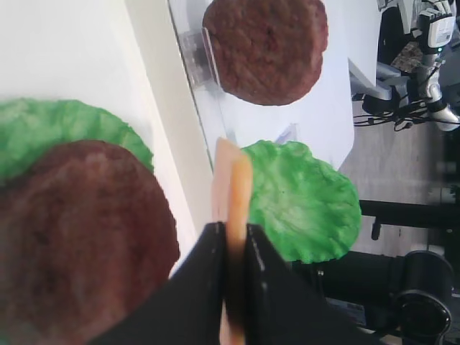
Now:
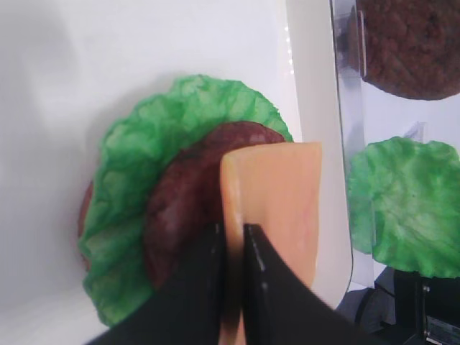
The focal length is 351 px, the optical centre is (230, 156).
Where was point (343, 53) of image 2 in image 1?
[203, 67]
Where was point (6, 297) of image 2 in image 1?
out of view
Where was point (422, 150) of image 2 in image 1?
[283, 150]
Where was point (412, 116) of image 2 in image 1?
[285, 119]
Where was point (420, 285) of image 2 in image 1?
[315, 270]
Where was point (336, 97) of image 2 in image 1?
[194, 109]
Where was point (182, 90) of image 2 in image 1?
[3, 116]
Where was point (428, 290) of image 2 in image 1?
[322, 273]
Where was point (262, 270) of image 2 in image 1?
on the gripper
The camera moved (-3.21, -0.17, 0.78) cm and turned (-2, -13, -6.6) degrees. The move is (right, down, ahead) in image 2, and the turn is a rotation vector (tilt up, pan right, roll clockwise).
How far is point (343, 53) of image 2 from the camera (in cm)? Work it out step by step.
Same point in image 1: (203, 67)
Lens distortion: small
Corrected for the turn = (203, 67) rotated by (2, 13, 6.6) degrees = (294, 55)
Shift in x = 294 − 343 = -49 px
Pixels from centre = 294 − 230 = 64 px
Depth = (focal length × move right − pixels from centre × move ahead) / shift = (351 × (-3.21) − 64 × 0.78) / (-49) = (-1126.71 − 49.92) / (-49) = -1176.63 / (-49) = 24.0 cm
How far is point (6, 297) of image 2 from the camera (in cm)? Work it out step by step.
Same point in image 1: out of view, so can't triangulate
Depth ≈ 12.9 cm
